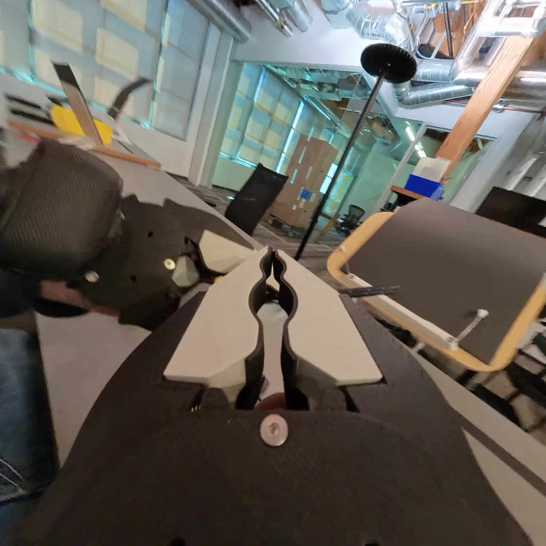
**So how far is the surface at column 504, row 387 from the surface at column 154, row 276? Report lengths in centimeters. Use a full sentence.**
Going straight from the surface at column 504, row 387 to the surface at column 154, row 276 covers 330.1 cm.

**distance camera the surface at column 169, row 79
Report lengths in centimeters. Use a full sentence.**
The surface at column 169, row 79 sits 407.9 cm from the camera.

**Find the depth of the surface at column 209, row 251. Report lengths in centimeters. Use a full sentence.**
From where the picture was taken, the surface at column 209, row 251 is about 16.7 cm away.

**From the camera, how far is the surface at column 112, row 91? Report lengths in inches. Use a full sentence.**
The distance between the lens and the surface at column 112, row 91 is 145.5 in.

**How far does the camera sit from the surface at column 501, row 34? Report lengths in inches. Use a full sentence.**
In this image, the depth of the surface at column 501, row 34 is roughly 72.9 in.

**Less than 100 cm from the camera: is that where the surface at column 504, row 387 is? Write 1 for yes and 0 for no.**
0

